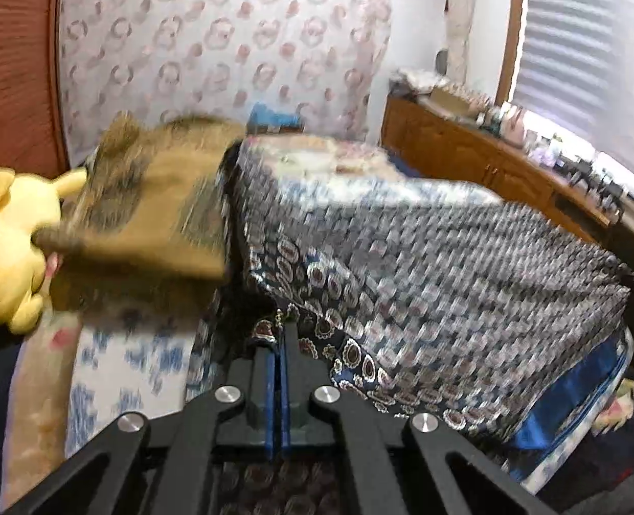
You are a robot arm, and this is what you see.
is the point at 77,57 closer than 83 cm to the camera nope
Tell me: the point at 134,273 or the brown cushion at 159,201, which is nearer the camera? point at 134,273
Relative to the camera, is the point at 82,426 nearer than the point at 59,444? yep
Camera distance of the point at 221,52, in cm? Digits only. 158.7
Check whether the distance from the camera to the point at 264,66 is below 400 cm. yep
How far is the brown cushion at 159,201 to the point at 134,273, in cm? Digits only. 6.9
